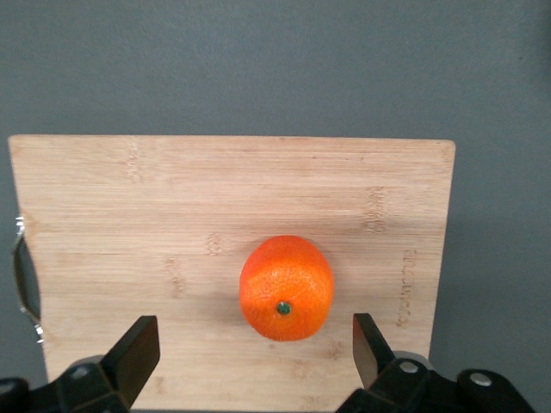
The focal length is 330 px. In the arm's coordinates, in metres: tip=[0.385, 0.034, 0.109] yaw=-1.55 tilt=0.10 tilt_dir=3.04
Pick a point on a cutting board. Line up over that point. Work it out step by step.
Cutting board: pixel (144, 224)
Spot straight below the gripper: (262, 297)
Offset right in the image ≈ -0.095 m
Offset up in the image ≈ 0.035 m
Image right, in the arm's axes = (cos(yaw), sin(yaw)) = (cos(-1.55), sin(-1.55)) = (0.021, -1.000)
Image up, in the arm's axes = (-sin(yaw), cos(yaw)) = (1.000, 0.021)
Move = offset right × image right + offset up × image up = -0.095 × (0.021, -1.000) + 0.035 × (1.000, 0.021) = (0.033, 0.096) m
Goal = tip + move = (0.385, 0.034) + (0.033, 0.096) = (0.418, 0.130) m
Length of the move = √(0.033² + 0.096²) = 0.102 m
Lined up before the move (within 0.02 m)? 0.102 ≥ 0.02, so no
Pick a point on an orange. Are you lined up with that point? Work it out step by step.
Orange: pixel (286, 281)
Spot straight below the gripper: (262, 297)
Offset right in the image ≈ 0.014 m
Offset up in the image ≈ 0.010 m
Image right, in the arm's axes = (cos(yaw), sin(yaw)) = (cos(-1.55), sin(-1.55)) = (0.021, -1.000)
Image up, in the arm's axes = (-sin(yaw), cos(yaw)) = (1.000, 0.021)
Move = offset right × image right + offset up × image up = 0.014 × (0.021, -1.000) + 0.010 × (1.000, 0.021) = (0.010, -0.014) m
Goal = tip + move = (0.385, 0.034) + (0.010, -0.014) = (0.395, 0.020) m
Length of the move = √(0.010² + (-0.014)²) = 0.017 m
Lined up (within 0.02 m)? 0.017 < 0.02, so yes
